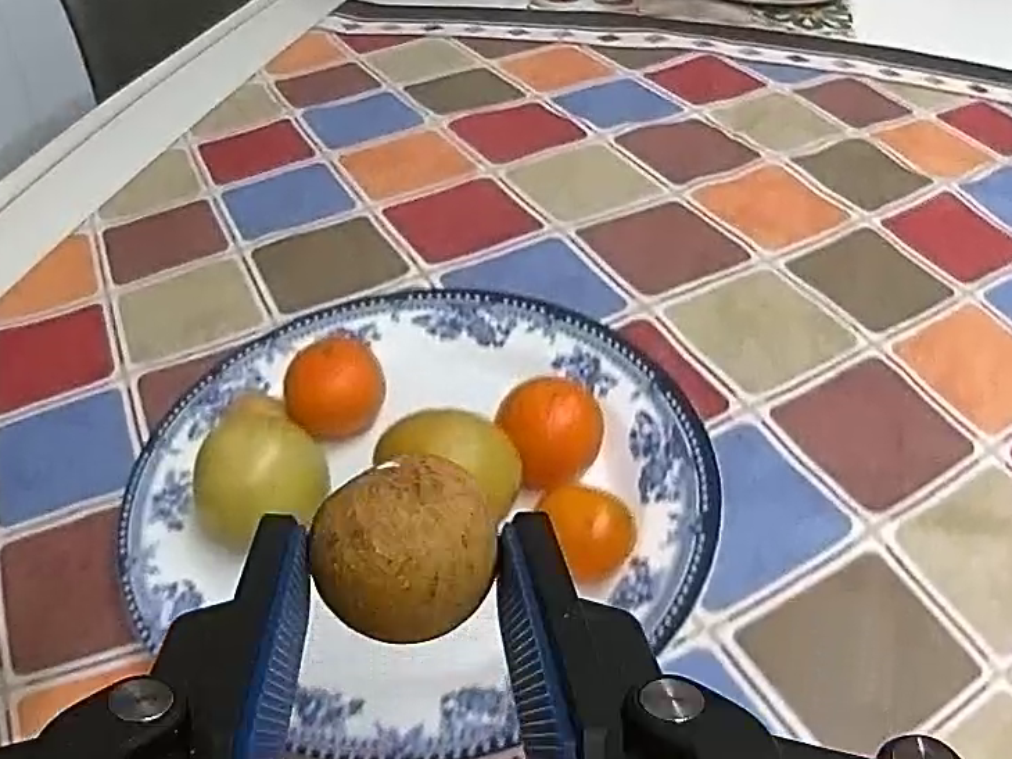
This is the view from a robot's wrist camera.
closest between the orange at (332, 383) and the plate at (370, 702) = the plate
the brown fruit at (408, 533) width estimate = 27 millimetres
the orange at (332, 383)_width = 39 millimetres
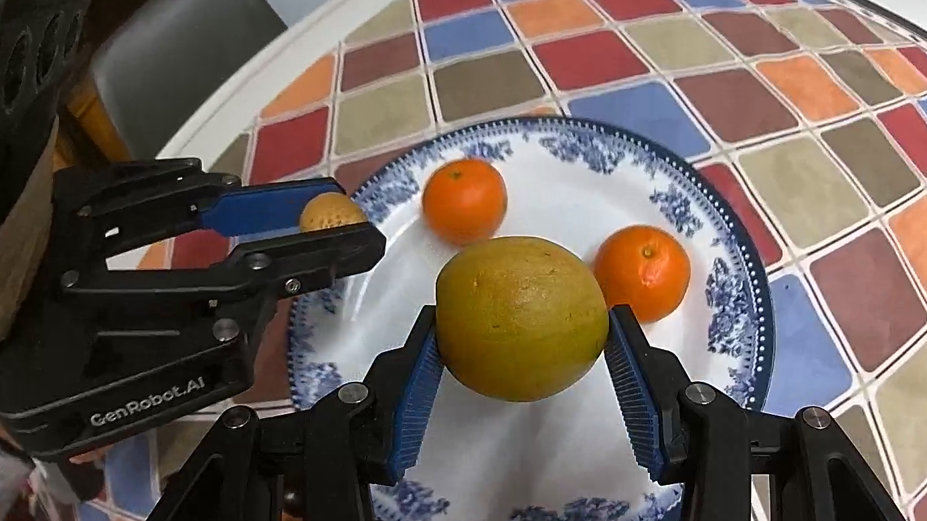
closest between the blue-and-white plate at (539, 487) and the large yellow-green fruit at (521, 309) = the large yellow-green fruit
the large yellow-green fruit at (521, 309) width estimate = 46 millimetres
